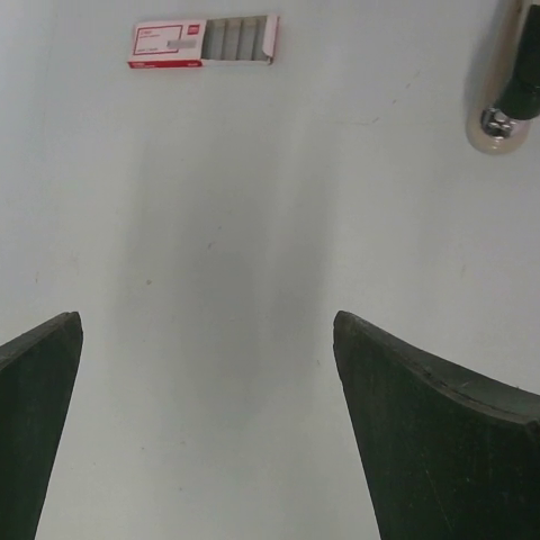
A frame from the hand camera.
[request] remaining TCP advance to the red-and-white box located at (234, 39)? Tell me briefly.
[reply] 29.8 cm.
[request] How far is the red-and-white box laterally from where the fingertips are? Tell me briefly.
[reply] Close to 2.3 cm to the right.
